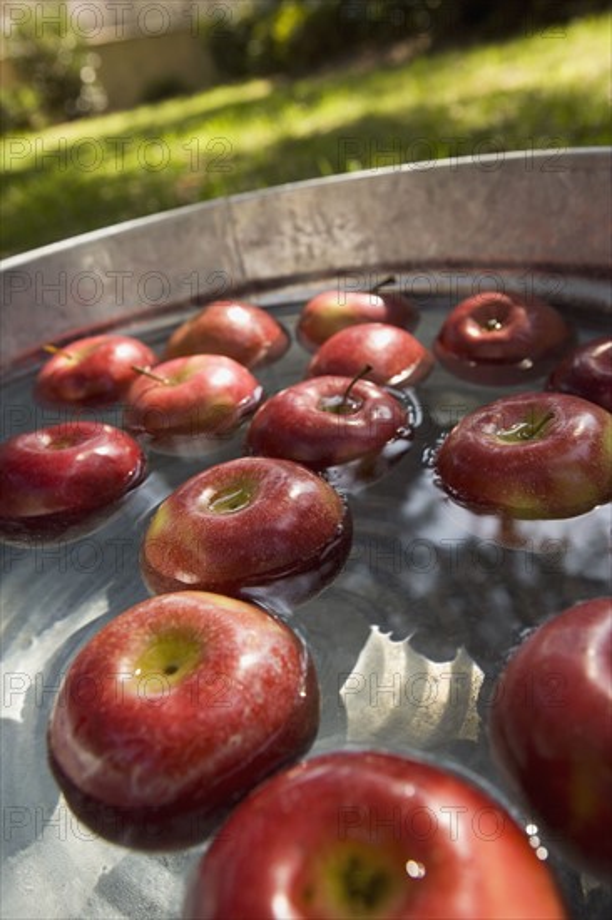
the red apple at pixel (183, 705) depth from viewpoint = 38.3 cm
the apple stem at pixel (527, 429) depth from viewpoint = 50.4 cm
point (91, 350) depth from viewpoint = 61.8 cm
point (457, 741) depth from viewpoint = 39.0 cm
